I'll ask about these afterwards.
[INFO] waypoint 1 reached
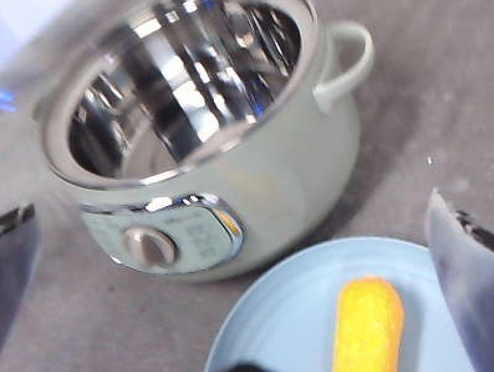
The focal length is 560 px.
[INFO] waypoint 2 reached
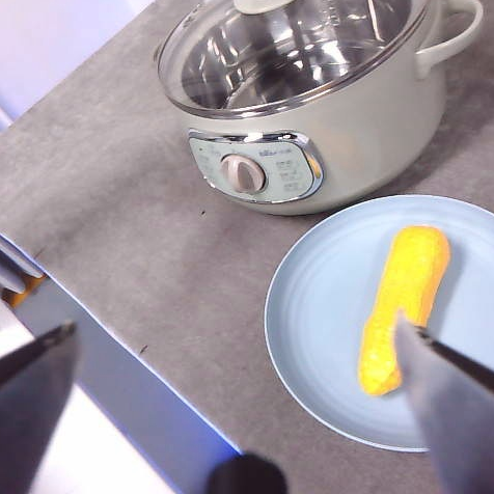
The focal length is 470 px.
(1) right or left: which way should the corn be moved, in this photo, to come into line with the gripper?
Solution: Left.
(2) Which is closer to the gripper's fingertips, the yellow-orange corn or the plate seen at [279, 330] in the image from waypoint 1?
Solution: The yellow-orange corn.
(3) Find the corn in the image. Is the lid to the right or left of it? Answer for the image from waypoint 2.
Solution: Left.
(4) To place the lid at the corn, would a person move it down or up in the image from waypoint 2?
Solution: Down.
